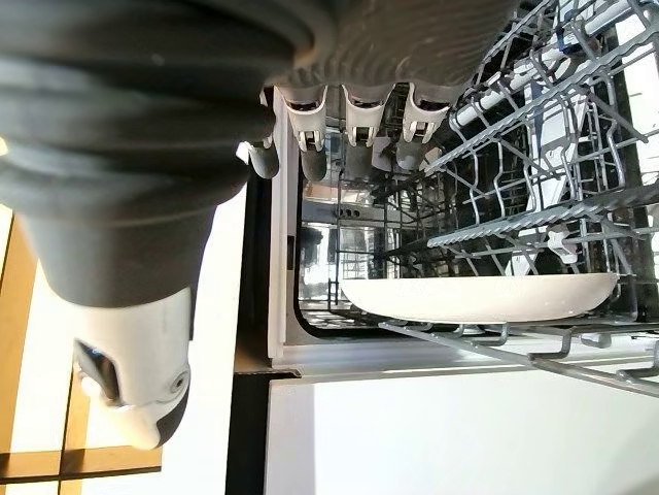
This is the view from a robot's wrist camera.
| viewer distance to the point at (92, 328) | 6 cm |
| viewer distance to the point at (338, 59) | 7 cm |
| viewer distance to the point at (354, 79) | 8 cm |
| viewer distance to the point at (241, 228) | 23 cm |
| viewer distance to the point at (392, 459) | 24 cm |
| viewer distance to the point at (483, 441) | 27 cm |
